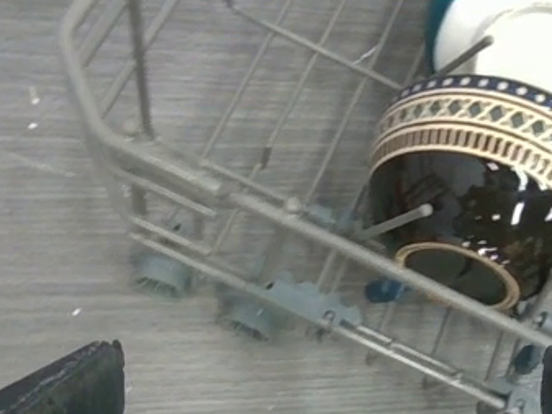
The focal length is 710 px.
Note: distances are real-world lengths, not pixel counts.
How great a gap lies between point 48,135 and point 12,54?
5.0 centimetres

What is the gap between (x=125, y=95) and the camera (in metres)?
0.40

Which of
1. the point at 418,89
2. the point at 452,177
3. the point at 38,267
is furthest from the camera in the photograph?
the point at 38,267

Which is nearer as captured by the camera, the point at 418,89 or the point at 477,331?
the point at 418,89

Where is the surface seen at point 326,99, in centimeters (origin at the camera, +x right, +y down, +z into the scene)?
(3.0, -6.1, 41.3)

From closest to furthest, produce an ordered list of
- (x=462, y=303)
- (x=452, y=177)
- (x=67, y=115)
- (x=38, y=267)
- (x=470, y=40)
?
(x=462, y=303) → (x=452, y=177) → (x=470, y=40) → (x=38, y=267) → (x=67, y=115)

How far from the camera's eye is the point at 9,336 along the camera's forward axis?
0.34 metres

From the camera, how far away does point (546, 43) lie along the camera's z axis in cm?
30.5

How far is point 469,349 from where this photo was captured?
1.204ft

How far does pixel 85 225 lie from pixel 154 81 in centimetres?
9.1

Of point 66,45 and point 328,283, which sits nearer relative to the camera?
point 66,45

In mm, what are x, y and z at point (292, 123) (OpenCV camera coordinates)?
(10, -46, 404)

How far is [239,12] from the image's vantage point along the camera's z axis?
0.39 meters

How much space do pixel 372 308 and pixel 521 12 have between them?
161 millimetres

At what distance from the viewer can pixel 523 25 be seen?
30.5 cm

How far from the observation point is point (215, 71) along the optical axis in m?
0.41

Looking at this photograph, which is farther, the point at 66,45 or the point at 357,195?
the point at 357,195

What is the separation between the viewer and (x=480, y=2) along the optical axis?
1.023 feet

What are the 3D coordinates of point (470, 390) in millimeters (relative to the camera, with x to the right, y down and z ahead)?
(80, 75, 277)

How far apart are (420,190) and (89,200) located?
180mm

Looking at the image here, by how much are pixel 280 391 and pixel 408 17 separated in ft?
0.79

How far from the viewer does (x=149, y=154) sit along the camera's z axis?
0.696ft
